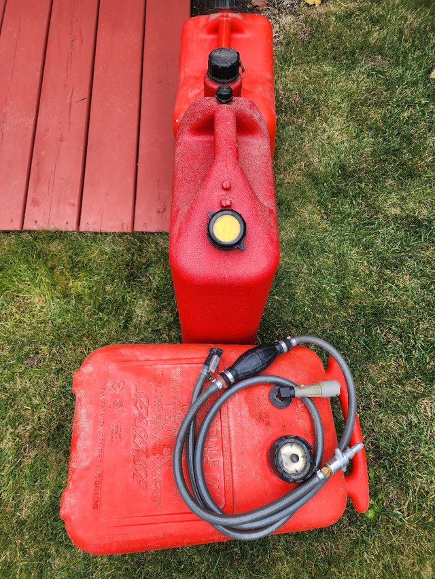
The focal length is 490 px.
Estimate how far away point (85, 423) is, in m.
0.841
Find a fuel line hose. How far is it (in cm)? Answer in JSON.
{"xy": [287, 389], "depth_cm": 83.8}
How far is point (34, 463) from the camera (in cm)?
119.5
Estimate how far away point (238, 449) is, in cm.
83.1
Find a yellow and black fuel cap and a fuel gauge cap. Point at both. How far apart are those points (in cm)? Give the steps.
Yellow and black fuel cap: pixel (226, 229), depth ~ 75.9 cm
Fuel gauge cap: pixel (291, 459), depth ~ 78.7 cm
Difference across the image ~ 38.2 cm
Depth difference = 78.7 - 75.9 = 2.8 cm
Total distance = sqrt(difference across the image**2 + depth difference**2) = sqrt(38.2**2 + 2.8**2) = 38.3 cm
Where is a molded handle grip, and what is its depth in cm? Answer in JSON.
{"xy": [359, 459], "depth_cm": 89.1}
